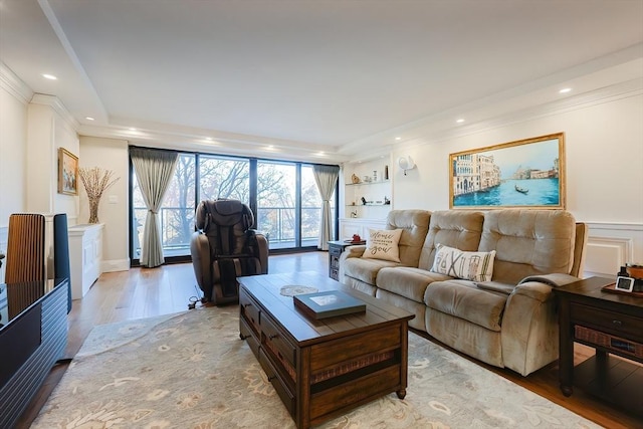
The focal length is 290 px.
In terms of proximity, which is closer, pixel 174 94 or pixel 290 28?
pixel 290 28

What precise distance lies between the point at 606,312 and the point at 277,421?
5.75ft

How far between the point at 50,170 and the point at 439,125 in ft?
16.3

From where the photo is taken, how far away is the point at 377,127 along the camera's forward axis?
15.9 ft

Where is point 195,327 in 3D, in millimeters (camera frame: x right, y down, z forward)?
(-1103, 984, 2527)

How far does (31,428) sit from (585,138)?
487 centimetres

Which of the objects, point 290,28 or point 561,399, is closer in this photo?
point 561,399

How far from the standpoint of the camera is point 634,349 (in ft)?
4.57

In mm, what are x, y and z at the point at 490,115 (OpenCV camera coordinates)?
(2161, -1269, 3688)

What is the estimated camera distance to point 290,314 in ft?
5.11

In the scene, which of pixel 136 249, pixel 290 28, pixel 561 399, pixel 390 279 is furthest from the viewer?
pixel 136 249

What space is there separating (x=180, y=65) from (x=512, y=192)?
13.2 feet

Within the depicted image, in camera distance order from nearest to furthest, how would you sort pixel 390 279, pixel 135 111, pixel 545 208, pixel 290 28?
1. pixel 290 28
2. pixel 390 279
3. pixel 545 208
4. pixel 135 111

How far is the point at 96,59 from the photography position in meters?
2.62

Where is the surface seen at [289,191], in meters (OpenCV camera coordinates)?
(-0.73, -0.53, 6.69)

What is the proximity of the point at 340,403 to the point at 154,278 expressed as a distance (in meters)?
3.81

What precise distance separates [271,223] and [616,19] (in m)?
5.79

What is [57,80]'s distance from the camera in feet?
9.32

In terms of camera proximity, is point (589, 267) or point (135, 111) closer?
point (589, 267)

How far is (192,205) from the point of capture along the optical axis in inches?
218

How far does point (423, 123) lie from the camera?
14.2 feet

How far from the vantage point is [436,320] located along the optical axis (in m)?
2.21

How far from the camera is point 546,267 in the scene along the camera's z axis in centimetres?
215
